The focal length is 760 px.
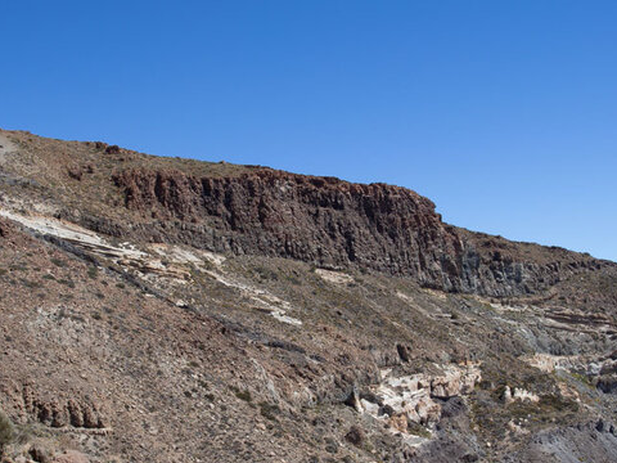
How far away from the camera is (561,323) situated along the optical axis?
179 feet

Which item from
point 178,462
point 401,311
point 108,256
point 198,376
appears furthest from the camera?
point 401,311

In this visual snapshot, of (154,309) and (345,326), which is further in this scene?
(345,326)

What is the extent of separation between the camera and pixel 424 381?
33.4 meters

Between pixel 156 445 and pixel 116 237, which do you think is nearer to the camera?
pixel 156 445

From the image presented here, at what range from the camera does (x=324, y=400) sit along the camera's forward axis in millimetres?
28332

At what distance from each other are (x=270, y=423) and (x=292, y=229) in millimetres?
24657

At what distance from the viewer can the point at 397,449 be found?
93.0 feet

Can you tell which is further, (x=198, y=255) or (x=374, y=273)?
(x=374, y=273)

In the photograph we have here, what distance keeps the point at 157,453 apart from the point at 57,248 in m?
11.9

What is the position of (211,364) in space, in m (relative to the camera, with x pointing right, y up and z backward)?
(-3.31, -4.59, -25.16)

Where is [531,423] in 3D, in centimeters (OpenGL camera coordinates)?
(1030, -908, -3488)

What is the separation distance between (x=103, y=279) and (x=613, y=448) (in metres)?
24.9

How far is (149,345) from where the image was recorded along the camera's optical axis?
79.6 ft

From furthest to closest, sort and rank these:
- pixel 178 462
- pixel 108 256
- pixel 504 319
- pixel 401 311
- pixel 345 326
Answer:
pixel 504 319 → pixel 401 311 → pixel 345 326 → pixel 108 256 → pixel 178 462

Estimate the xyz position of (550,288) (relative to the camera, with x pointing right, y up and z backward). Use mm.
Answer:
(19086, -4854, -60660)

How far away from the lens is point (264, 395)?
25499 mm

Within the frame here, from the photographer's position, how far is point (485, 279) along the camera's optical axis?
5983 cm

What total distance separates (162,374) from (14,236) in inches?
329

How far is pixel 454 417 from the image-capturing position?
110 ft

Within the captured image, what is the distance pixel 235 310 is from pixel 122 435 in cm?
1176

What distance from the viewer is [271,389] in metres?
26.0

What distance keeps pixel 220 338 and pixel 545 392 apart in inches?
773
